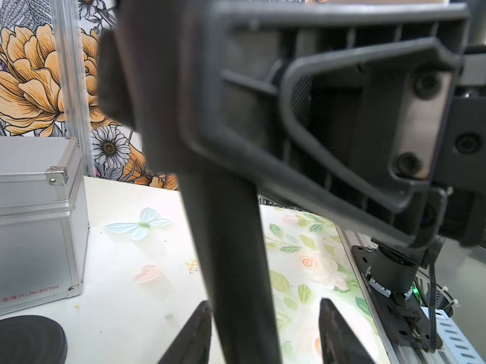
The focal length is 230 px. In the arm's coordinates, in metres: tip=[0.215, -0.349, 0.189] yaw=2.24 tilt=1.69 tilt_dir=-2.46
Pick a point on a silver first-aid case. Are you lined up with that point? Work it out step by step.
Silver first-aid case: at (16, 199)
Going straight down, the gripper lands: below the picture
Offset right in the picture ≈ -0.256 m
Offset up in the picture ≈ 0.152 m
Picture right, in the arm's axes = (cos(yaw), sin(yaw)) = (cos(2.24), sin(2.24)) = (-0.620, 0.784)
Picture up, in the arm's axes = (-sin(yaw), cos(yaw)) = (-0.784, -0.620)
Move = offset right · picture right + offset up · picture up = -0.256 · (-0.620, 0.784) + 0.152 · (-0.784, -0.620) = (0.040, -0.295) m
Goal = tip + move = (0.215, -0.349) + (0.040, -0.295) = (0.255, -0.644) m
Distance to move = √(0.040² + (-0.295)²) = 0.298 m
Lined up (within 0.02 m)? 0.298 ≥ 0.02, so no
